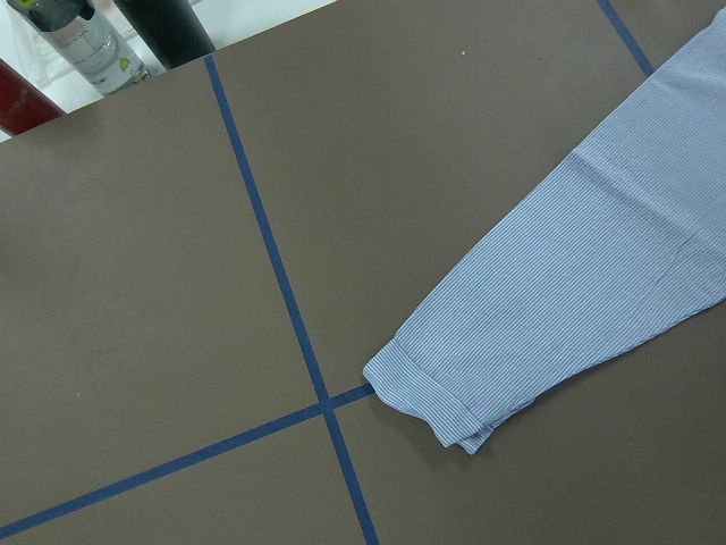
Please tell me whether point (x=674, y=454) or point (x=467, y=108) is farther from the camera.
a. point (x=467, y=108)
b. point (x=674, y=454)
a
Please tell me whether point (x=242, y=21) or point (x=349, y=103) is farther from the camera.
a. point (x=242, y=21)
b. point (x=349, y=103)
a
How far does the camera sit from point (x=401, y=309)?
a. 481 mm
b. 297 mm
c. 183 mm
a
Work out how far point (x=667, y=400) is from the camera's viewpoint.
a. 120 mm
b. 433 mm
c. 228 mm
b
What's the z-distance of point (x=415, y=461) from the camera?
a. 699 mm
b. 1095 mm
c. 446 mm
c
What's the distance between point (x=667, y=400) and point (x=415, y=461)?
a. 213 mm
b. 126 mm
a
Tell me how far it is between point (x=242, y=21) and point (x=349, y=103).
a. 530 mm
b. 258 mm
c. 125 mm
d. 61 mm
b
